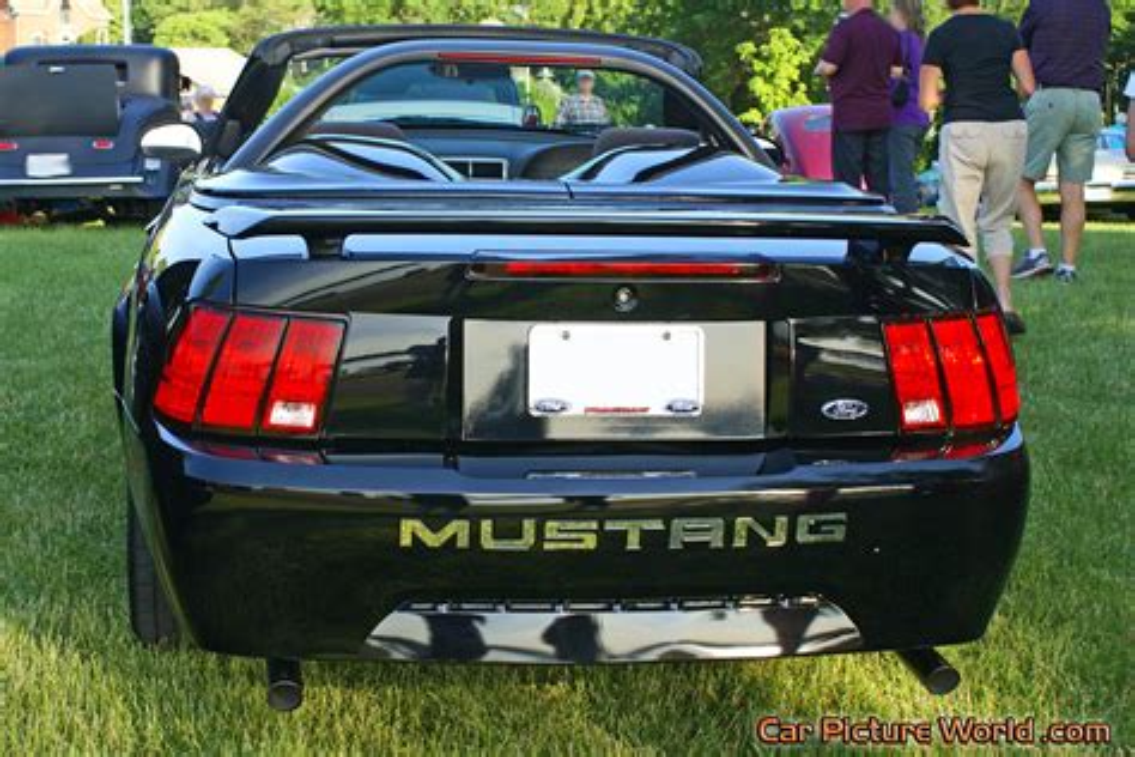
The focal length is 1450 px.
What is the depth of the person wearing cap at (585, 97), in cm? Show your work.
Edge pixels: (582, 69), (582, 125)
Actual span ≈ 23.3 cm
Span in the image = 125 − 69 = 56 px
Distance from the camera = focal length × actual span / span in the image = 1450 × 23.3 / 56 = 603.3 cm
